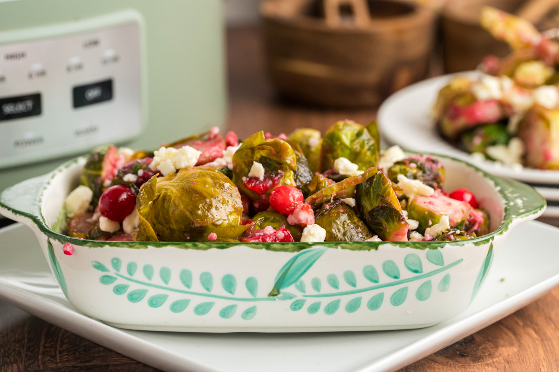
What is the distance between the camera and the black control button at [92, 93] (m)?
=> 0.465 m
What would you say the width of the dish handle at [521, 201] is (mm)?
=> 22 mm
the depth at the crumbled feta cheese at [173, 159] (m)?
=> 0.368 m
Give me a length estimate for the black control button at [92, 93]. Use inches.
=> 0.8 in
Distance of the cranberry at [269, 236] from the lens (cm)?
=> 33.6 cm
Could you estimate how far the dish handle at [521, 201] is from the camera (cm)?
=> 37.3 cm
